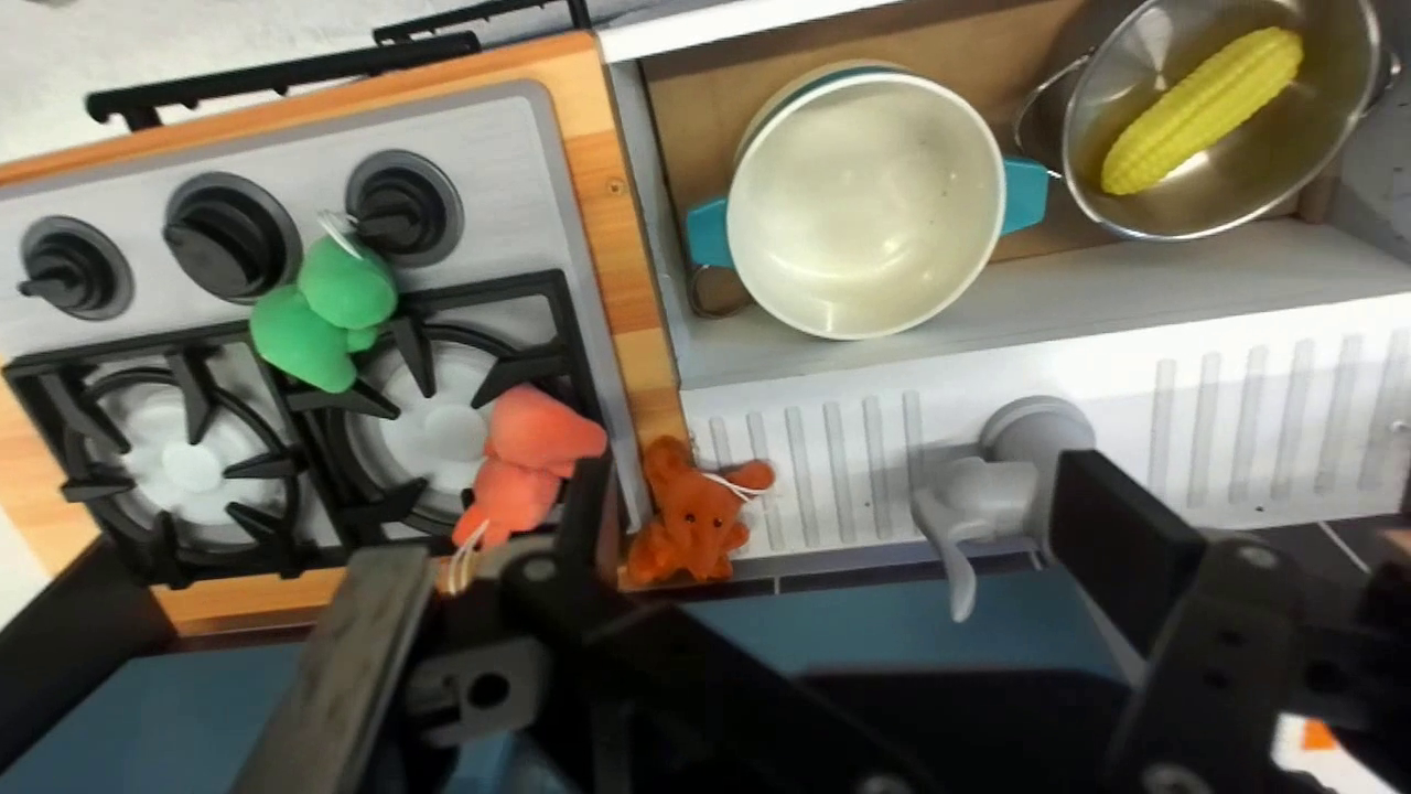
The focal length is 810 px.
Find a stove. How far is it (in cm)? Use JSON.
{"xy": [192, 470], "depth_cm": 39.6}
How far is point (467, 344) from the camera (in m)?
0.347
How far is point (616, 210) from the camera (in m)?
0.345
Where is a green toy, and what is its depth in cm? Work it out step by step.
Pixel: (320, 320)
Opposite edges: (288, 373), (359, 244)
Span in the image = sqrt((359 - 288)**2 + (373 - 244)**2) = 147 px
Real span ~ 6.1 cm
Distance = focal length * real span / span in the image = 810 * 6.1 / 147 = 33.6 cm
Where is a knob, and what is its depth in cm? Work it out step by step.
Pixel: (400, 211)
Opposite edges: (374, 248), (438, 166)
Span in the image = sqrt((438 - 374)**2 + (248 - 166)**2) = 104 px
Real span ~ 4.3 cm
Distance = focal length * real span / span in the image = 810 * 4.3 / 104 = 33.5 cm
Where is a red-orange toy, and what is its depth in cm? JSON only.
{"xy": [523, 458], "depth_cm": 33.7}
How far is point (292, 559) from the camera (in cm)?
40.8
